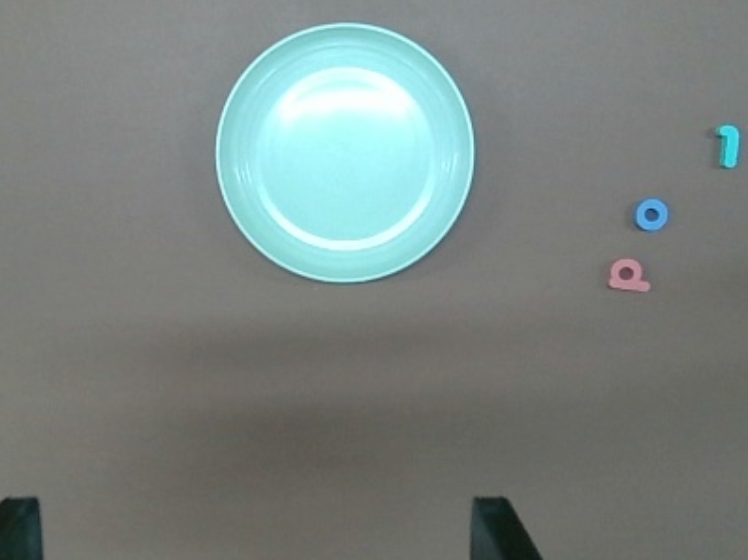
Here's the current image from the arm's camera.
Relative to the camera, the blue plate at (346, 136) sits at a depth of 0.572 m.
In the plane perpendicular to the gripper's axis, the tool must move to align with the blue plate at (346, 136) by 0.043 m right and 0.105 m up.
